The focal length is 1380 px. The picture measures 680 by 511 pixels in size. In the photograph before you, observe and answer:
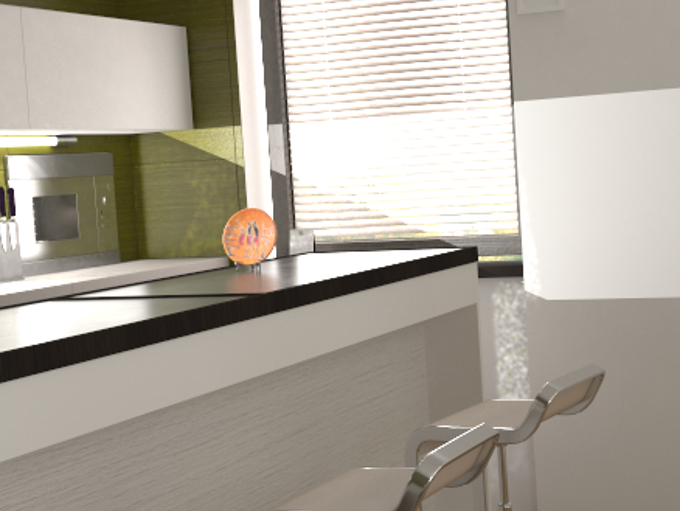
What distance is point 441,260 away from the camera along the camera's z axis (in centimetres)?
445

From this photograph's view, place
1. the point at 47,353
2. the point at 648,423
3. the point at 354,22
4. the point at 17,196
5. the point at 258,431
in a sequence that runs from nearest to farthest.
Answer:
the point at 47,353
the point at 258,431
the point at 648,423
the point at 17,196
the point at 354,22

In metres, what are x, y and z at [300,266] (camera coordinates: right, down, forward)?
(-0.12, 0.03, 4.38)

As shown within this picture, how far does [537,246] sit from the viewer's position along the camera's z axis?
17.0ft

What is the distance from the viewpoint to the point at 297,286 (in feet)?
11.7

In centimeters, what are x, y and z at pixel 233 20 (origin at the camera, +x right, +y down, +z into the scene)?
(-44, -98, 581)

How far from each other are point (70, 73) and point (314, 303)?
195 cm

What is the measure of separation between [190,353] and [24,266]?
2.46 metres

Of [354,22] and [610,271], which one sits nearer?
[610,271]

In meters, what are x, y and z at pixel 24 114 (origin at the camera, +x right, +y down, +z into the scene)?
(-1.10, -0.50, 4.95)

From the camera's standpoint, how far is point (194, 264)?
5.66 meters

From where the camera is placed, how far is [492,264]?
5.38 meters

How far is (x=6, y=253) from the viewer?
16.8ft

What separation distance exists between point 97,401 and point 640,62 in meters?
2.83

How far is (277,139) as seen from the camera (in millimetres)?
5946

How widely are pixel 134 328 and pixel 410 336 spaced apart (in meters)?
1.92

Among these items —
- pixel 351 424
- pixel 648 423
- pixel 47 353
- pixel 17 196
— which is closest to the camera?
pixel 47 353

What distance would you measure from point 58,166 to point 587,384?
8.82 feet

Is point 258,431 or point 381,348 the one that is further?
point 381,348

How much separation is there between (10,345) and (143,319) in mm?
390

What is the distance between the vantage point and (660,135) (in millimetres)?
4939

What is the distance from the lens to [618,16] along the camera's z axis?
196 inches

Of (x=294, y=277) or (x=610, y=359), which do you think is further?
(x=610, y=359)
